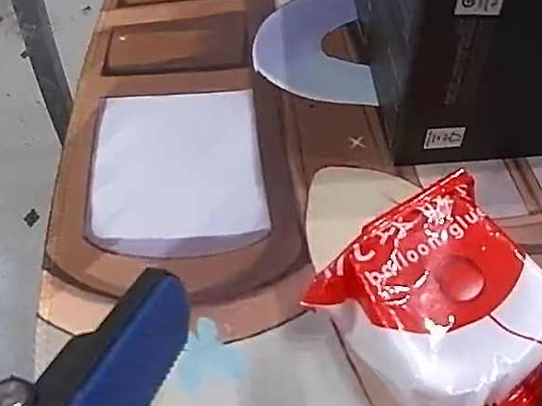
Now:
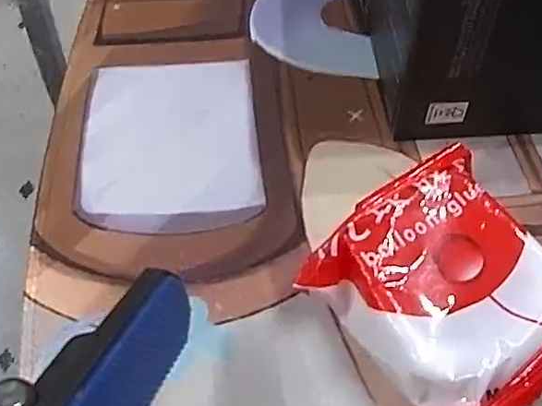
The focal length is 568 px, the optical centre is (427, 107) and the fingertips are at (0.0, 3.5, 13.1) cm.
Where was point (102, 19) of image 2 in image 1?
[109, 51]
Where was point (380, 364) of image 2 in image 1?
[384, 379]
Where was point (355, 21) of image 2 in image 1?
[355, 51]
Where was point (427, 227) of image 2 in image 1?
[429, 249]
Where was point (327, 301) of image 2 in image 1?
[332, 319]
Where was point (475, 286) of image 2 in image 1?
[475, 305]
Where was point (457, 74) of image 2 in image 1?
[453, 100]
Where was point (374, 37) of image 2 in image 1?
[373, 66]
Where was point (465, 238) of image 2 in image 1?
[466, 260]
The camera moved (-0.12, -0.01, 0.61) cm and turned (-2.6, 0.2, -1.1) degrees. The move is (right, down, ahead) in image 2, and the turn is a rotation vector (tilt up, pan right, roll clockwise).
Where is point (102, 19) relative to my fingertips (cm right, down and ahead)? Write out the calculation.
Same point in image 1: (109, 51)
Lens distortion: too large to triangulate
Depth ≈ 19.3 cm
Right of the camera ≈ -12.6 cm
Down from the camera ≈ -3.4 cm
Offset = (right, down, depth) - fingertips = (-12.6, -3.4, 19.3) - (0.0, 3.5, 13.1) = (-12.6, -6.9, 6.2) cm
Between the fingers? no
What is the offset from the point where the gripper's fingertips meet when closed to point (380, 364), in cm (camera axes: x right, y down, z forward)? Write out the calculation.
Same point in image 1: (384, 379)
Lens distortion: too large to triangulate
Depth ≈ 12.0 cm
Right of the camera ≈ -1.1 cm
Down from the camera ≈ 5.9 cm
Offset = (right, down, depth) - fingertips = (-1.1, 5.9, 12.0) - (0.0, 3.5, 13.1) = (-1.1, 2.4, -1.1) cm
Between the fingers? no
